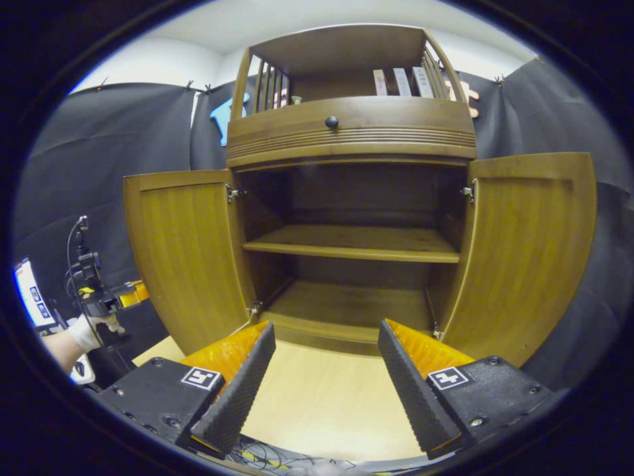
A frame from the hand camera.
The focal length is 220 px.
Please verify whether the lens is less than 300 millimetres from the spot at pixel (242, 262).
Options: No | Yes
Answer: No
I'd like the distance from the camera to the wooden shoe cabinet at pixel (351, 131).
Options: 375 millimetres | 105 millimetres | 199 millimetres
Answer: 375 millimetres
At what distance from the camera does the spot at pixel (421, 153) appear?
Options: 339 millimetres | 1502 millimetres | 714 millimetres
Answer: 339 millimetres
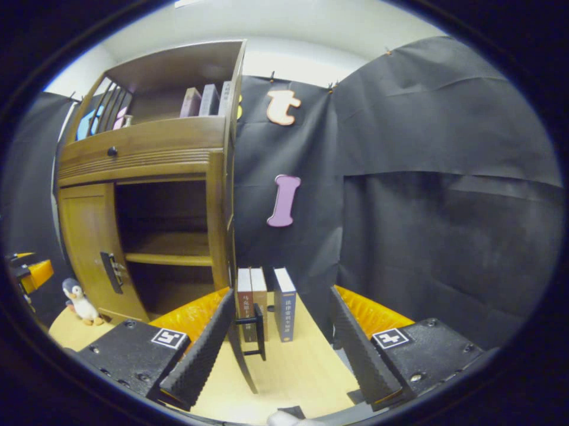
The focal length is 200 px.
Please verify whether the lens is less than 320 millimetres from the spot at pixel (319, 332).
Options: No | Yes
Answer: No
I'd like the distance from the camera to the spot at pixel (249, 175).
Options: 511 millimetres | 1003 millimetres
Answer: 1003 millimetres
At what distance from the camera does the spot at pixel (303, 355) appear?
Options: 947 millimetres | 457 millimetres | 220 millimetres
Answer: 457 millimetres
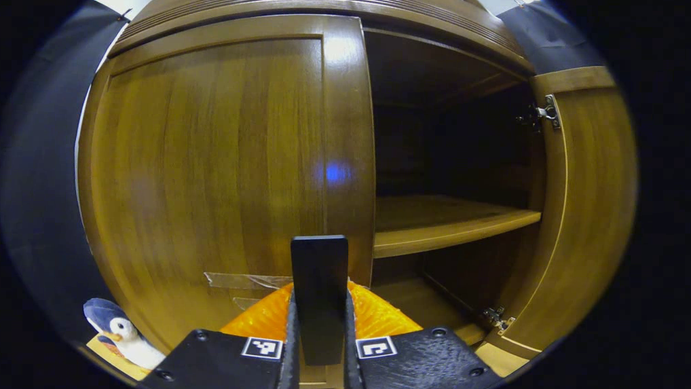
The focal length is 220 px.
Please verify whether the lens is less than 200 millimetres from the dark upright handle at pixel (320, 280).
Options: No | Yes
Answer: Yes
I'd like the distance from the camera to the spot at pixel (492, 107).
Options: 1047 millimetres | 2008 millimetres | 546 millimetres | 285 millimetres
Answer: 285 millimetres
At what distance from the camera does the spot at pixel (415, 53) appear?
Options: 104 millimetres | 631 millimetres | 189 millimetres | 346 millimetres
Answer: 189 millimetres
